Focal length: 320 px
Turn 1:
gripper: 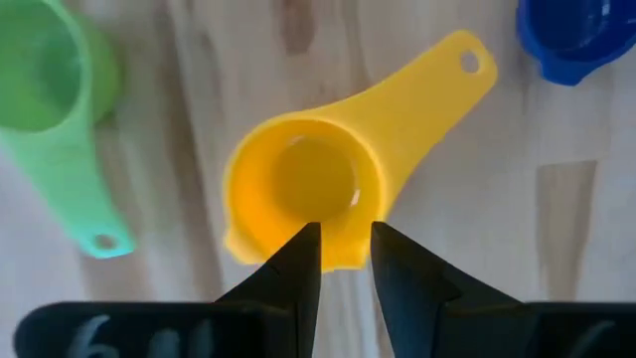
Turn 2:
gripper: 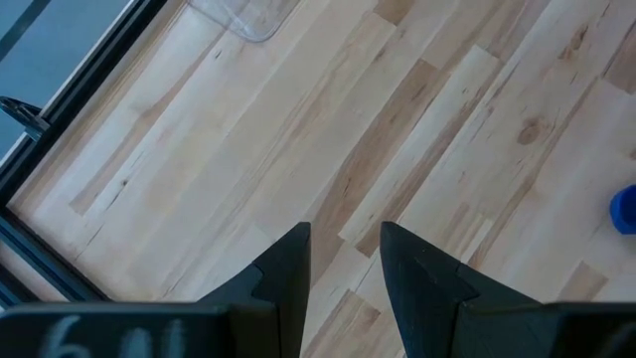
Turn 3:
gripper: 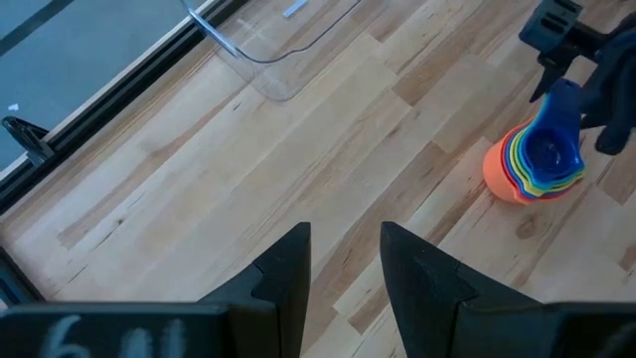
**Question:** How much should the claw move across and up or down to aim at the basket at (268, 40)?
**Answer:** Left 8.2 cm, up 8.7 cm

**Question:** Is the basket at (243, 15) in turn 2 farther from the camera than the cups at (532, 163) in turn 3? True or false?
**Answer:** True

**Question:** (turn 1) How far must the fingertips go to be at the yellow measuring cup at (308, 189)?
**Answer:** Approx. 6.9 cm

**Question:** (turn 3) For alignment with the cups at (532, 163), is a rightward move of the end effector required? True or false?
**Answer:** True

